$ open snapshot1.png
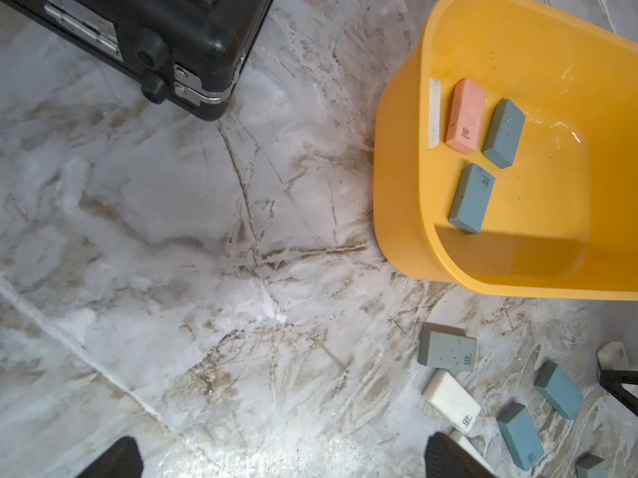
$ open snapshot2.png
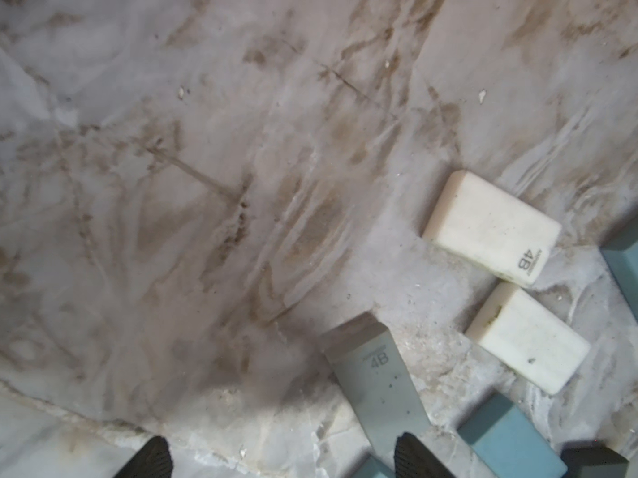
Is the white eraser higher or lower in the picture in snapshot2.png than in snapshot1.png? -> Higher
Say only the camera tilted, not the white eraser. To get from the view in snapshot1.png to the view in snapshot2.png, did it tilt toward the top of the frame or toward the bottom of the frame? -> Toward the bottom of the frame
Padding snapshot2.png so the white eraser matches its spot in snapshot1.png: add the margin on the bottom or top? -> Top
